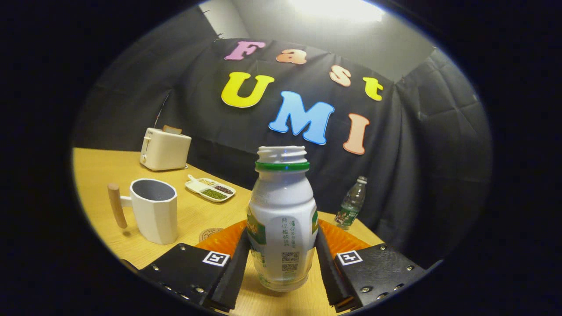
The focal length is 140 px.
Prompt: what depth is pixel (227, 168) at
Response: The distance from the camera to pixel (227, 168) is 31.5 in.

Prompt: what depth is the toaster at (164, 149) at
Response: The distance from the camera to the toaster at (164, 149) is 15.9 in.

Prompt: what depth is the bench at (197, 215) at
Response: The distance from the camera to the bench at (197, 215) is 10.7 in.

